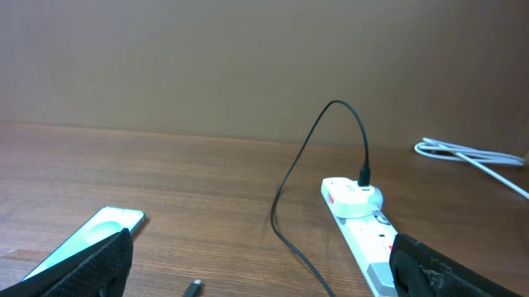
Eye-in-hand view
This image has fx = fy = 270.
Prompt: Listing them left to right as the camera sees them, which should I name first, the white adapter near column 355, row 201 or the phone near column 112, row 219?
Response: the phone

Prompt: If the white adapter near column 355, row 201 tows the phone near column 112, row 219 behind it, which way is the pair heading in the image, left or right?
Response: right

